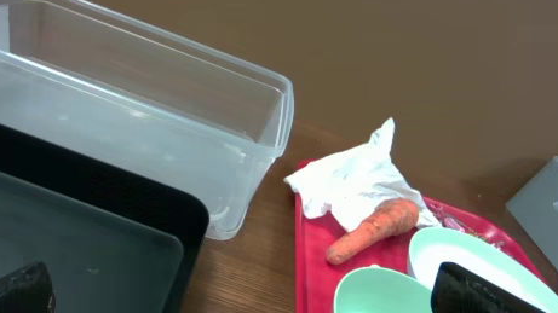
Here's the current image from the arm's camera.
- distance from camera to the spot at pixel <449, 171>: 26.0 inches
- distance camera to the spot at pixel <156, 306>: 10.5 inches
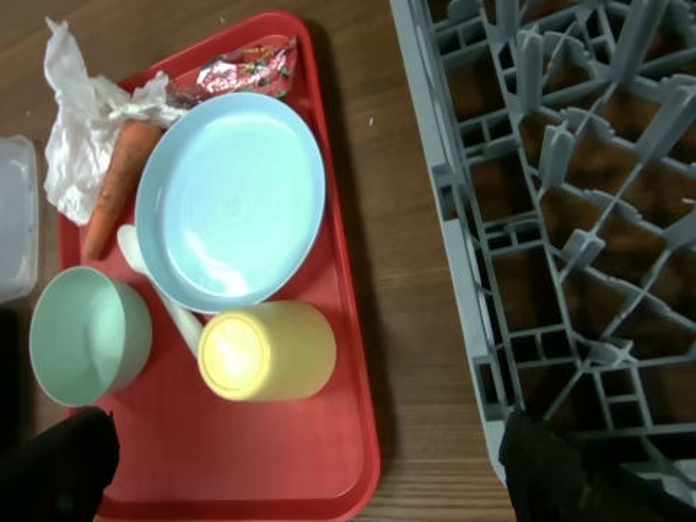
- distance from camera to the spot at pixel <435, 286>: 13.1 inches
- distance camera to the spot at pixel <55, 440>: 2.8 inches
